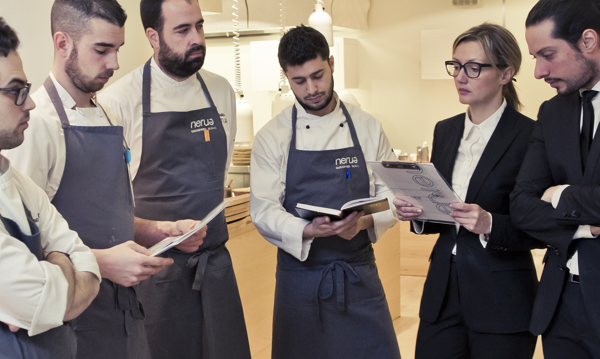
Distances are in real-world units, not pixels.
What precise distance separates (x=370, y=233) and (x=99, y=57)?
1.17m

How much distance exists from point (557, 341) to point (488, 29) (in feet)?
3.24

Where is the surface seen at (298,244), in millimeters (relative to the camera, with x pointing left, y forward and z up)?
(5, 2607, -223)

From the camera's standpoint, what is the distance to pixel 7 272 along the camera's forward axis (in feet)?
4.60

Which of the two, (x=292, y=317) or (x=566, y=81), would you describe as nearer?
(x=566, y=81)

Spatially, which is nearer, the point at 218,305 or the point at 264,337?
the point at 218,305

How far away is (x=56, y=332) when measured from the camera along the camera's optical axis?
5.10 ft

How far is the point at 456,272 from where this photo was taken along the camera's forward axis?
7.76ft

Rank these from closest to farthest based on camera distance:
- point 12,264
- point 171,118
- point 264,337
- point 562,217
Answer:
point 12,264 < point 562,217 < point 171,118 < point 264,337

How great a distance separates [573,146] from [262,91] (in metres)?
6.74

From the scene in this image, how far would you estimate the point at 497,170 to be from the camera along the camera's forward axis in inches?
93.7

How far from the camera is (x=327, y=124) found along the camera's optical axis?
9.04ft

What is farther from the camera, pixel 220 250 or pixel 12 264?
pixel 220 250

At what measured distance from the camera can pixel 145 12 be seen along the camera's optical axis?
2.55m

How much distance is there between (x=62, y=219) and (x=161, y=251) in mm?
468

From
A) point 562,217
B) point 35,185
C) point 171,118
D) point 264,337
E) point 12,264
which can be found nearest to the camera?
point 12,264

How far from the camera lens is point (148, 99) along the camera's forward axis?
8.18 feet

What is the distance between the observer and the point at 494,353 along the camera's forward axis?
230 centimetres

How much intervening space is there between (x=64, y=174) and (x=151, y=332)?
2.24 ft

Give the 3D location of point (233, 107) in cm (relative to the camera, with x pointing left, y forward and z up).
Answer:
(24, 272, 25)

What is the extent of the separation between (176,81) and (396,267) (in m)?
3.46

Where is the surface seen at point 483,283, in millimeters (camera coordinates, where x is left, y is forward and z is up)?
(-549, 2301, -313)

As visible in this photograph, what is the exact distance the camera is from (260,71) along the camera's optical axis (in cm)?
804
